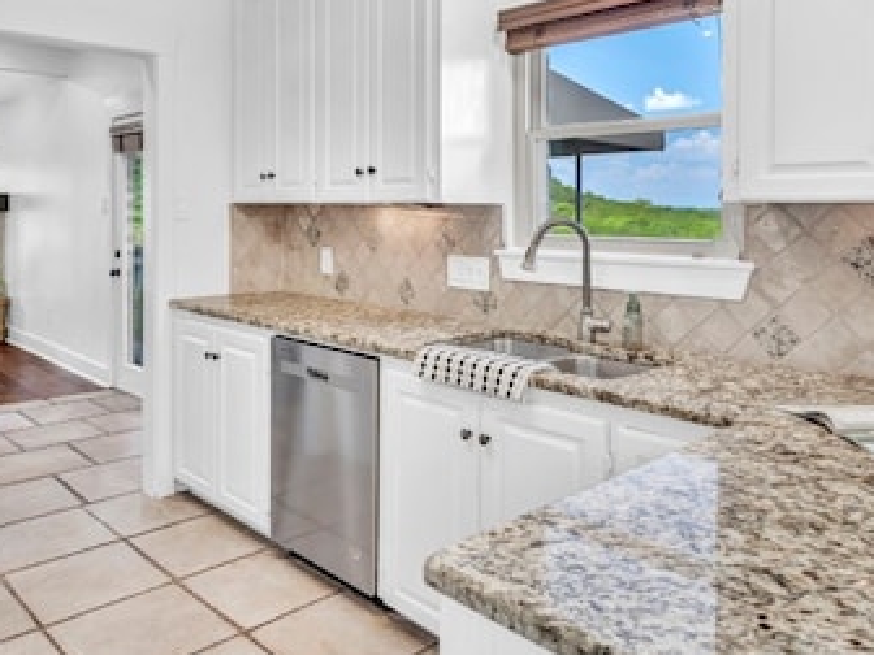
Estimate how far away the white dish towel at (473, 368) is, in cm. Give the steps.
Edges: (413, 359), (530, 383)
Real size ≈ 33.5 cm
Apparent size = sqrt((530 - 413)^2 + (383 - 359)^2) = 119 px
Focal length ≈ 800 px
Depth = focal length * real size / apparent size = 800 * 33.5 / 119 = 225.2 cm
